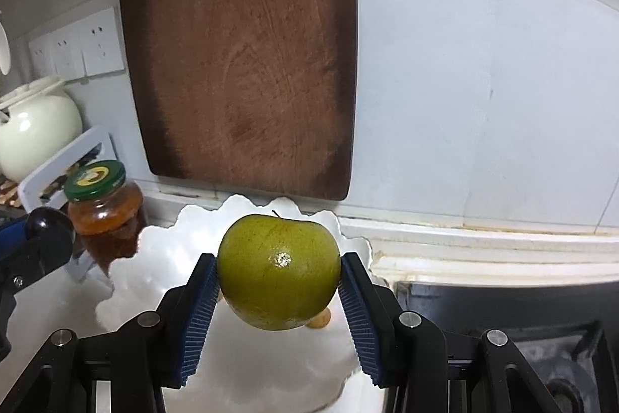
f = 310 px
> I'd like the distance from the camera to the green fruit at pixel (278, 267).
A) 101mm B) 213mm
A)
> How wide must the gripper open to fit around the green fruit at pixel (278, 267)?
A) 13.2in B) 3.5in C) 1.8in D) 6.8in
C)
